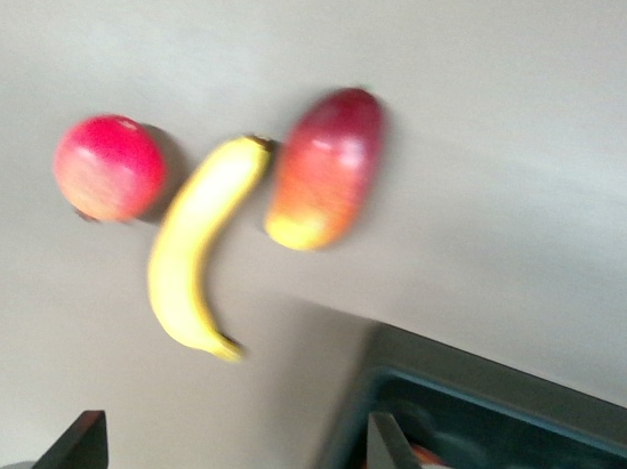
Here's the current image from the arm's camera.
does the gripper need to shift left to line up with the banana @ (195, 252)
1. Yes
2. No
1
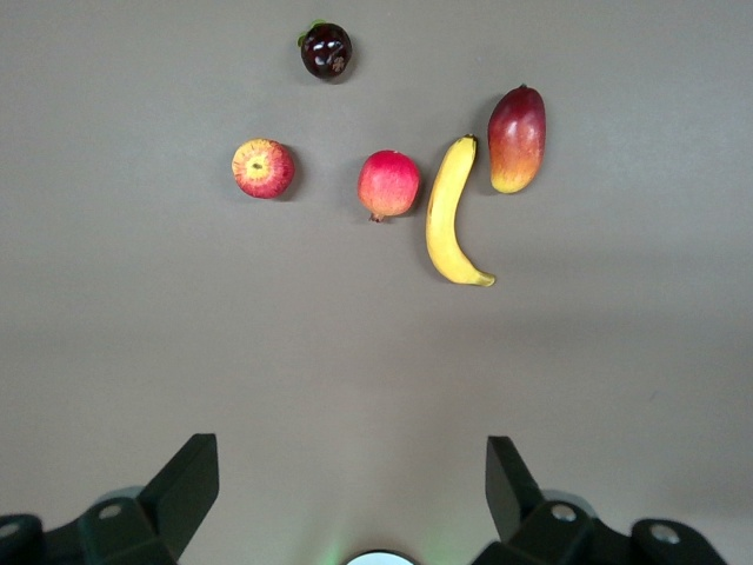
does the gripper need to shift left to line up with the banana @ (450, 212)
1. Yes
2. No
2
